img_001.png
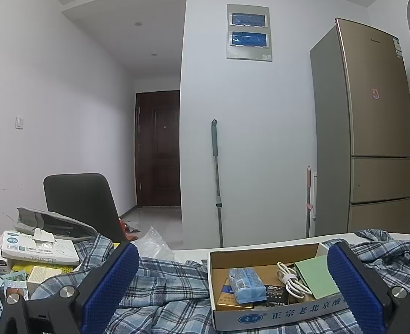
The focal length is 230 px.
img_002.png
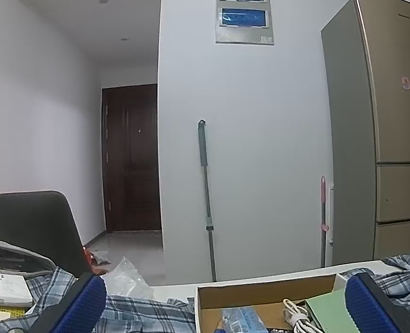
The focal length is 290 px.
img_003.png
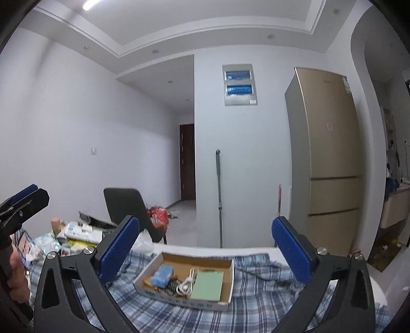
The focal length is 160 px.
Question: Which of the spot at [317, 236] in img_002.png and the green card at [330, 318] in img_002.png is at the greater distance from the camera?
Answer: the spot at [317, 236] in img_002.png

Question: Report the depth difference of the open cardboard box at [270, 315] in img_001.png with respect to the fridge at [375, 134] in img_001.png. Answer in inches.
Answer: about -28.4 inches

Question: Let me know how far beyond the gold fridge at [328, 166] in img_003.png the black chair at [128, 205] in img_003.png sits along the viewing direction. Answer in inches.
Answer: about 8.6 inches

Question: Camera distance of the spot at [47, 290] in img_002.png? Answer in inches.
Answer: about 15.8 inches

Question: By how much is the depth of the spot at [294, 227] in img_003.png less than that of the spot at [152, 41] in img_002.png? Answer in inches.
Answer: 83.4 inches

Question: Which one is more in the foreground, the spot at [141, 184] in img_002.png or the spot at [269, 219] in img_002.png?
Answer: the spot at [269, 219] in img_002.png

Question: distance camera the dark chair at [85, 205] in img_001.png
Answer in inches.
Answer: about 35.1 inches

